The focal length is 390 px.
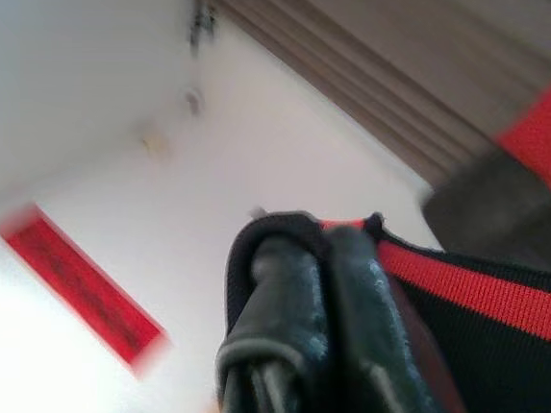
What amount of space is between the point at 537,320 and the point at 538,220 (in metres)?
1.198

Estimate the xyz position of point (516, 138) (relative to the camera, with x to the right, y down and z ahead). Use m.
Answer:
(0.616, -0.173, 0.994)

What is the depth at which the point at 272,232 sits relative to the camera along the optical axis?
0.282 feet

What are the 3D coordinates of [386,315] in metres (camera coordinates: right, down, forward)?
(0.019, 0.018, 0.065)

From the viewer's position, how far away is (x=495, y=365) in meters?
0.080

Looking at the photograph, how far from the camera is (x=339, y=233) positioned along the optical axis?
9.0 cm

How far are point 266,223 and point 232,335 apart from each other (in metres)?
0.029

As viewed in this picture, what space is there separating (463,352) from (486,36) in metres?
1.035

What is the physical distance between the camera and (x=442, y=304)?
3.46 inches

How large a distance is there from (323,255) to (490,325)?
3.9cm

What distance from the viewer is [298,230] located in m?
0.084

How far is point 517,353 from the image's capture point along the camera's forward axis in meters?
0.080

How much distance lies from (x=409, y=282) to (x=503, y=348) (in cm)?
2.2

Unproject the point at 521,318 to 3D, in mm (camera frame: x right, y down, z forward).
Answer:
(52, 24, 83)

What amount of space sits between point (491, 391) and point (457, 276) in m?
0.025

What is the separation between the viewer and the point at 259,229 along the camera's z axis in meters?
0.087

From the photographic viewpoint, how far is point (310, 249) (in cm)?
8.1

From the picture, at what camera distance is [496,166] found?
1123 mm
